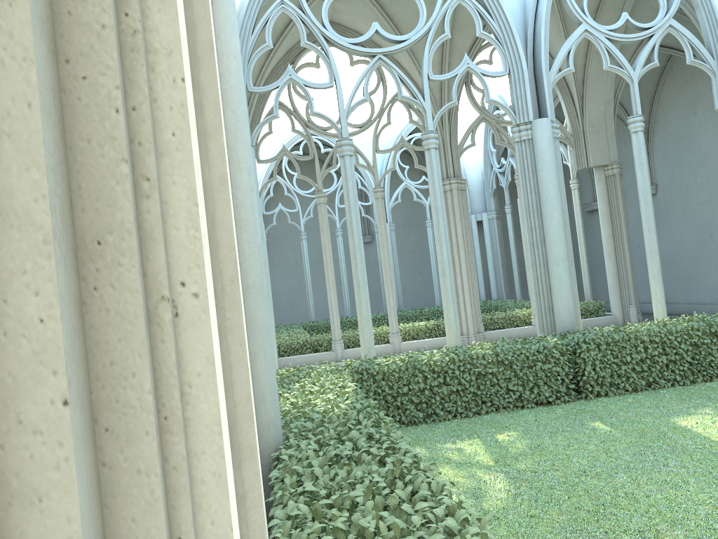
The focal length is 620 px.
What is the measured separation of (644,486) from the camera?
4.94m

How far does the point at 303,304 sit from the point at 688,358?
18.9 meters

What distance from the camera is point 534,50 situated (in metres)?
9.57

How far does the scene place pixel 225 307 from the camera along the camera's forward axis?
2.74 feet

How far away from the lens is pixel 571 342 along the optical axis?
8456mm

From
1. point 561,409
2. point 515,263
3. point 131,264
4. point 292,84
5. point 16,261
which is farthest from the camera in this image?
point 515,263

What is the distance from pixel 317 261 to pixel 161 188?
2583cm

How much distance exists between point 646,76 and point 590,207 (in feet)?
18.9

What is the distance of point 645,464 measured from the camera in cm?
545

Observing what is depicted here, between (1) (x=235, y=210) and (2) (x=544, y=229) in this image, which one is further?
(2) (x=544, y=229)

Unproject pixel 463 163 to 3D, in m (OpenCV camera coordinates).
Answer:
(3.93, -3.96, 23.33)

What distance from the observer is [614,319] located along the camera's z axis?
47.1 feet

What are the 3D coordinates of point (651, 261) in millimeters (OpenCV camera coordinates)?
(4523, -125, 9631)

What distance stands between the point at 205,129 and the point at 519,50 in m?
9.34

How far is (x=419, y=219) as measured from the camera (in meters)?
26.9

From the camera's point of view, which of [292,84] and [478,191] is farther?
[478,191]

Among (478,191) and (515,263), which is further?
(478,191)

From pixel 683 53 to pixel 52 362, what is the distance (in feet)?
62.0

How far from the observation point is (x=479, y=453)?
249 inches

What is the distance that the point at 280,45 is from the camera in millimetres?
12543

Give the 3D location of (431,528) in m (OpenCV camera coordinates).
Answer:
(0.30, 1.06, 2.54)

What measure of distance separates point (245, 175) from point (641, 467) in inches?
163

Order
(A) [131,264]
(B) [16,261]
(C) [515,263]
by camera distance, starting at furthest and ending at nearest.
(C) [515,263], (A) [131,264], (B) [16,261]
